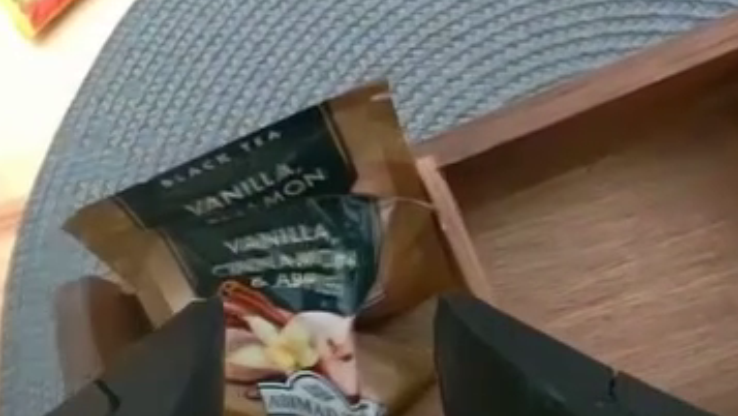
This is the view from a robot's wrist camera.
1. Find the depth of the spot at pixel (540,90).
20.4 centimetres
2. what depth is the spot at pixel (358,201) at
14.7 centimetres
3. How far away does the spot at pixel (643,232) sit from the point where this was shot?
18.5 centimetres
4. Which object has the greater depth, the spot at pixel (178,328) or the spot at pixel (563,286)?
the spot at pixel (563,286)
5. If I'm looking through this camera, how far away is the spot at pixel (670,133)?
18.4 centimetres
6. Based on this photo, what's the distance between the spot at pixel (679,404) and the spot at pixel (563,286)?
11.3 centimetres
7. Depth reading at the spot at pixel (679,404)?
7.3 centimetres
